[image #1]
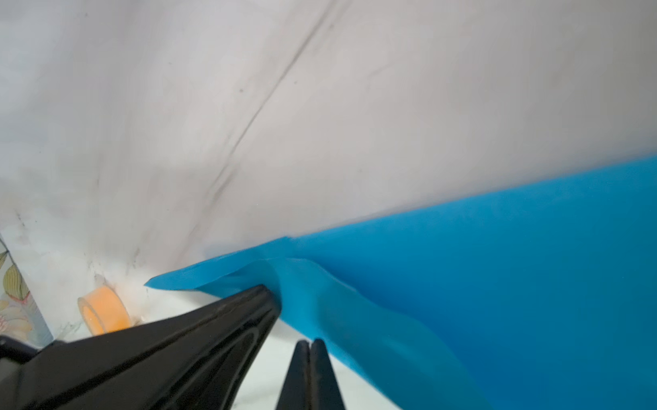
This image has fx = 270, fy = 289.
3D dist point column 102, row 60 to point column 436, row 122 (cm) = 15.8
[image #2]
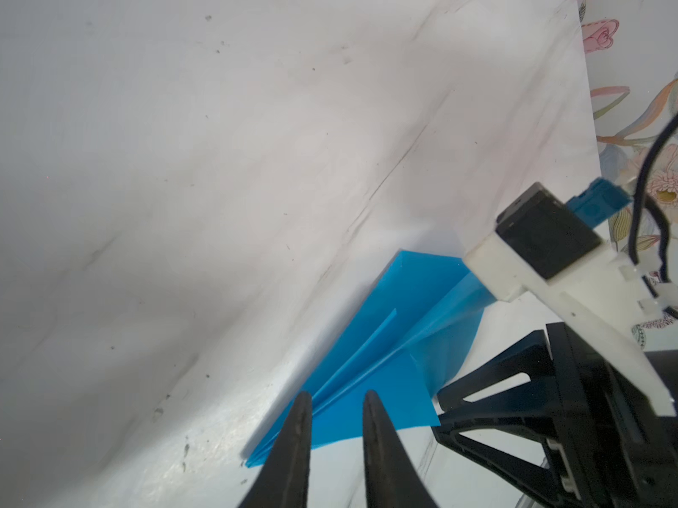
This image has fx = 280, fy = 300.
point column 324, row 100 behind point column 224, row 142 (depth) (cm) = 3.2
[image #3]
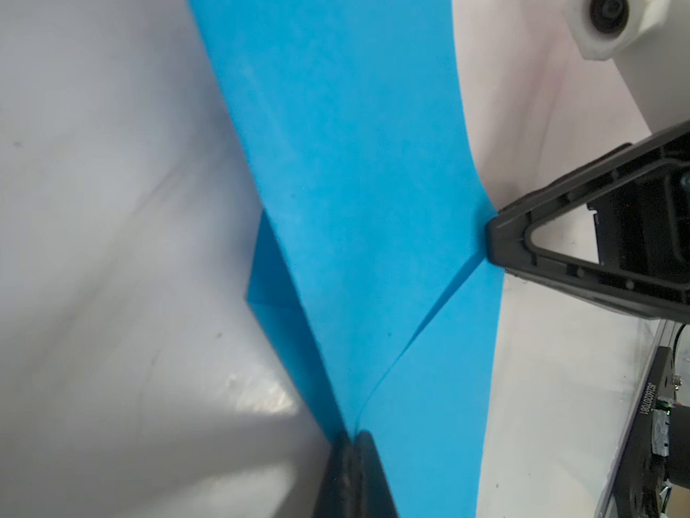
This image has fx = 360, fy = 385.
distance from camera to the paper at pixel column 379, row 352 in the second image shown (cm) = 16.9
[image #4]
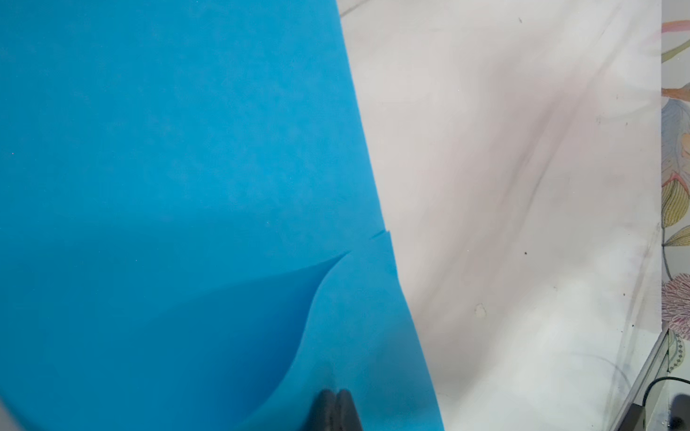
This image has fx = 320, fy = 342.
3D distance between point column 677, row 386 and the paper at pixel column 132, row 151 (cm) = 73.7
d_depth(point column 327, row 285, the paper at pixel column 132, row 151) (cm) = 3.2
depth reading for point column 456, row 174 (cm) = 13.7
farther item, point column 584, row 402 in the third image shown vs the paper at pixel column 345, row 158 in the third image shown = point column 584, row 402 in the third image shown
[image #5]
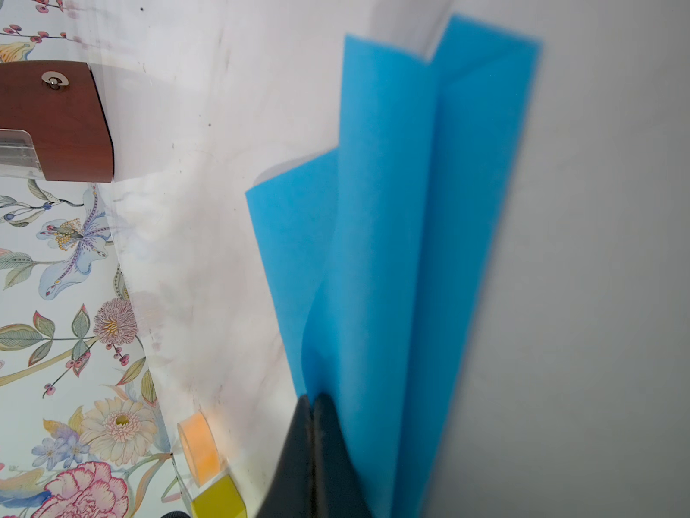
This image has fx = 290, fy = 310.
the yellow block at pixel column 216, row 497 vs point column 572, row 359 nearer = point column 572, row 359
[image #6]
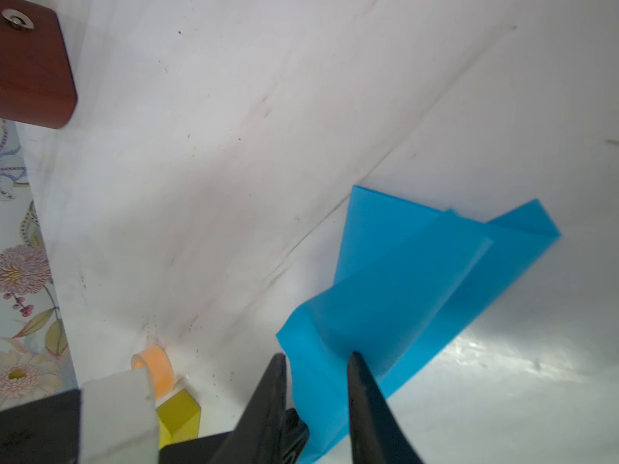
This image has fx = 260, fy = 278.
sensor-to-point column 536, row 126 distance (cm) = 8.5
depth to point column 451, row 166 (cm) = 10.2
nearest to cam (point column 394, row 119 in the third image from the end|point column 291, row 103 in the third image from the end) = point column 291, row 103 in the third image from the end
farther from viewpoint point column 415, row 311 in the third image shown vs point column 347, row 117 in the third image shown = point column 415, row 311 in the third image shown
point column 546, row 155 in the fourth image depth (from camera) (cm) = 19.8
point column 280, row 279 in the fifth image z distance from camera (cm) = 9.6
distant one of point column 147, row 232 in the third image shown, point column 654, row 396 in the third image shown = point column 654, row 396 in the third image shown
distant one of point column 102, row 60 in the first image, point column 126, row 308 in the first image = point column 126, row 308 in the first image
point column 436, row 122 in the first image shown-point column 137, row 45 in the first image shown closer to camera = point column 436, row 122 in the first image shown
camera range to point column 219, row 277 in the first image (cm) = 13.2
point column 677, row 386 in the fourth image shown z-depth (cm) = 48.4
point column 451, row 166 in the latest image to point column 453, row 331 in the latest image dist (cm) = 6.6
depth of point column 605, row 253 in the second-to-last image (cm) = 4.1
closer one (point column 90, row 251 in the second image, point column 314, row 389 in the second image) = point column 90, row 251 in the second image
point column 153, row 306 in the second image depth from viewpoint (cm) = 11.1
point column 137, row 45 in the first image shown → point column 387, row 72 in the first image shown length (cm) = 11.1
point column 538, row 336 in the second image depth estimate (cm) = 17.1
